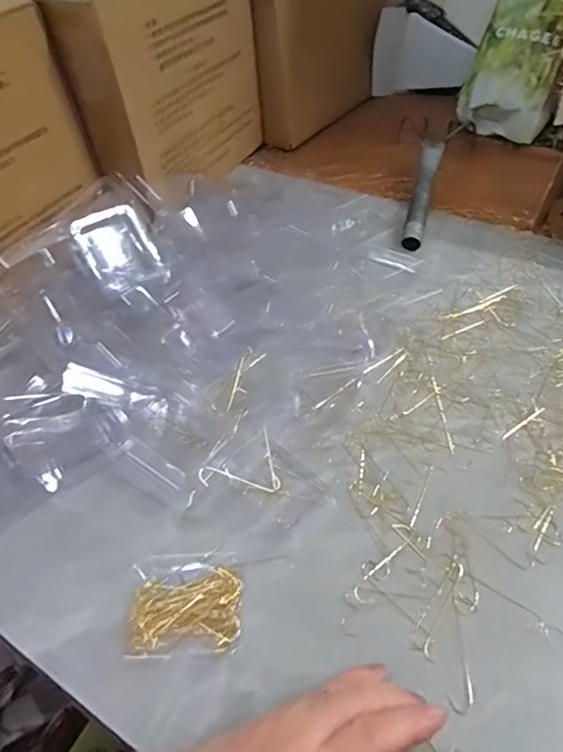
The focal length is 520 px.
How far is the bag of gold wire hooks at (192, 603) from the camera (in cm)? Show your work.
Endpoints: (129, 608), (241, 608)
True size ≈ 7.4 cm
Size in pixels = 241 - 129 = 112 px
Depth = focal length × true size / size in pixels = 520 × 7.4 / 112 = 34.4 cm
